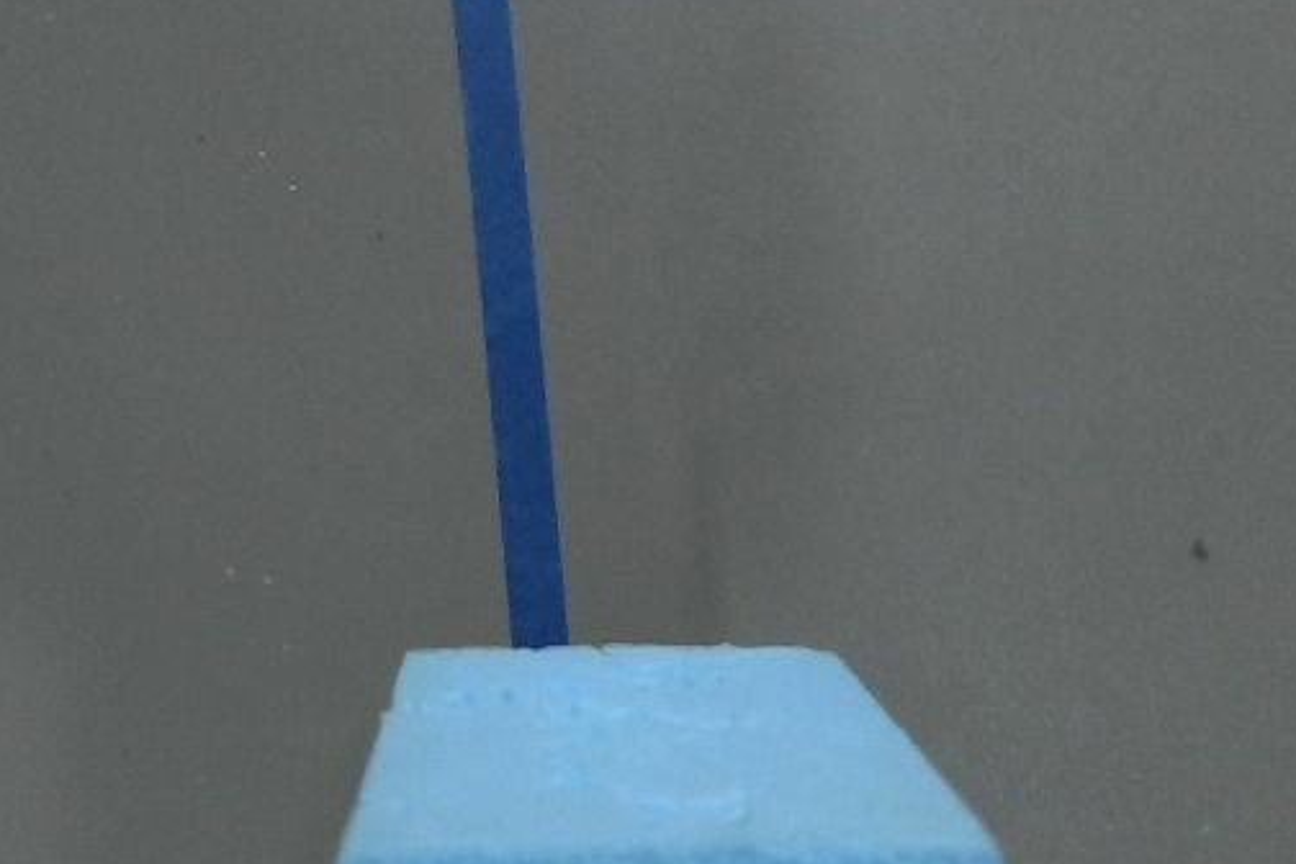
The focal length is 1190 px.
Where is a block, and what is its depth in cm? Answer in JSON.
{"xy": [561, 777], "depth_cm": 9.9}
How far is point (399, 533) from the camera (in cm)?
20.9
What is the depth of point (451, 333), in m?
0.21
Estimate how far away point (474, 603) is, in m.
0.21
